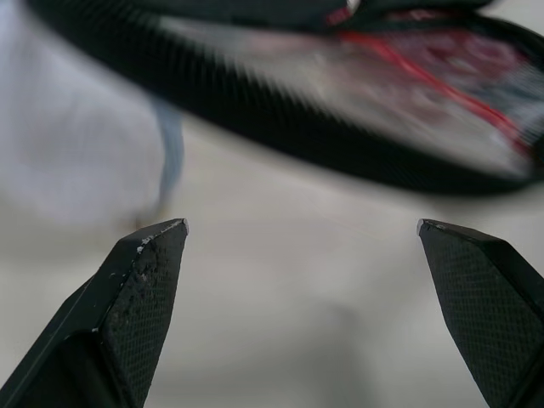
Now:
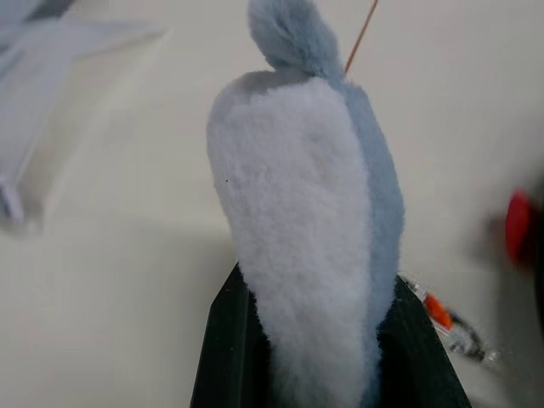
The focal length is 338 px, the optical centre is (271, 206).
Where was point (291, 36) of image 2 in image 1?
out of view
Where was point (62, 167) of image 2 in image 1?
out of view
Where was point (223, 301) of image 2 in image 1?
on the gripper
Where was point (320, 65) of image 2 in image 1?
out of view
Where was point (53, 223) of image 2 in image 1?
out of view
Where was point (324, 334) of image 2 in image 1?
out of view
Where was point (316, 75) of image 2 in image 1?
out of view
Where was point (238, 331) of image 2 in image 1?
on the gripper
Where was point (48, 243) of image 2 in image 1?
out of view
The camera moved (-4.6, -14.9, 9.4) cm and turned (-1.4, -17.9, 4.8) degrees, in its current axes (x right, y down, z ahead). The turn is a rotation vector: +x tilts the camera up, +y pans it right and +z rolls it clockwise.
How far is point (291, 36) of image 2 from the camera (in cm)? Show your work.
In image 1: out of view, so can't triangulate
Depth by eye ≈ 6.1 cm
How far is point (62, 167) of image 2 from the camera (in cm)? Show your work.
In image 1: out of view, so can't triangulate
Depth by eye ≈ 25.4 cm
